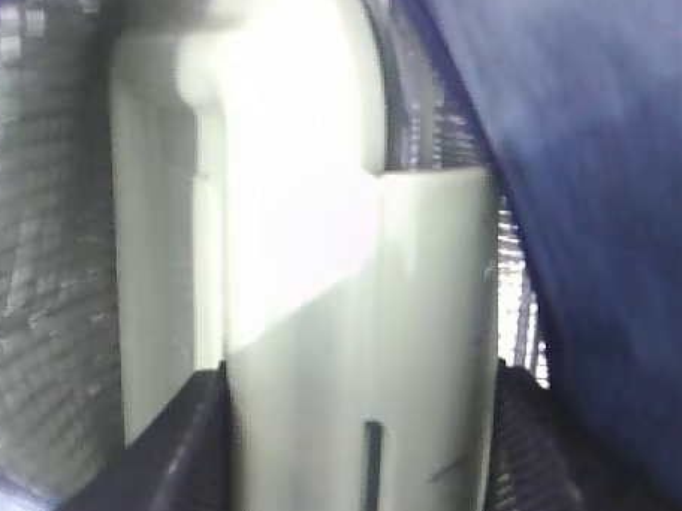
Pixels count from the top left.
[request] The point at (352, 377) from the lunch box seen at (317, 299), distance?
[reply] 0.011 metres.
[request] The point at (462, 443) from the point at (337, 401), distance?
[reply] 0.020 metres.
[request] The point at (479, 232) from the point at (428, 456), distance?
[reply] 0.030 metres.
[request] The point at (467, 245) from the point at (415, 347), distance?
[reply] 0.014 metres.
[request] what depth is the point at (467, 245) at
[reply] 0.092 metres.
[request] How far does the lunch box seen at (317, 299) lie from the point of view of this shot?
[reply] 0.092 metres.
[request] Need depth of the point at (337, 401) from the camera.
[reply] 0.093 metres.
